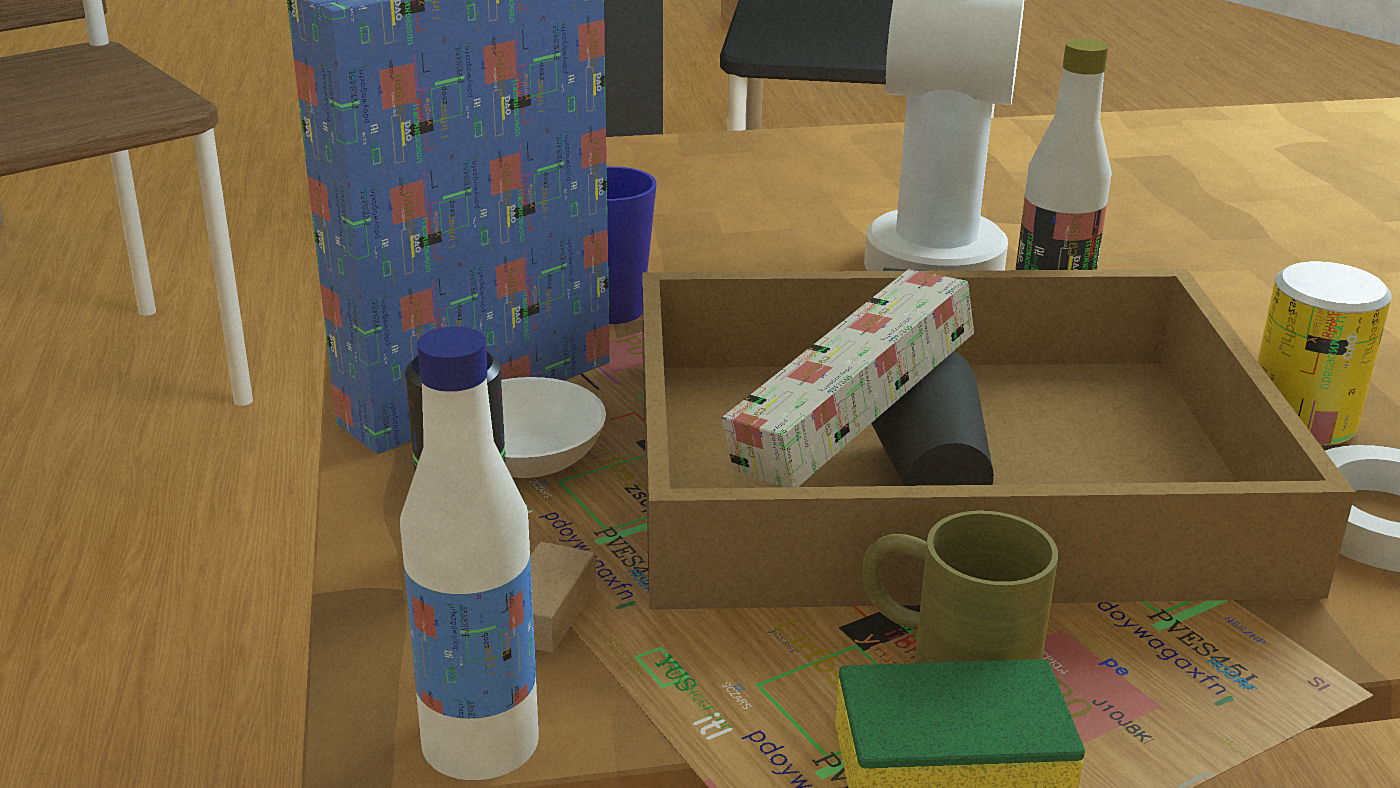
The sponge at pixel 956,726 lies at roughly 75 cm from the camera.
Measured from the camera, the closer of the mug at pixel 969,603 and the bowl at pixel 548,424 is the mug.
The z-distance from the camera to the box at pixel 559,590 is 87 cm.
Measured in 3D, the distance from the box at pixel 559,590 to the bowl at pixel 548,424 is 22 cm.
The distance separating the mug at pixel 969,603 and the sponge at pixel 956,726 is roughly 7 cm.
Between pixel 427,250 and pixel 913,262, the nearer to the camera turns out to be pixel 427,250.
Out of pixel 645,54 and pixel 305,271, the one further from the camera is pixel 305,271.
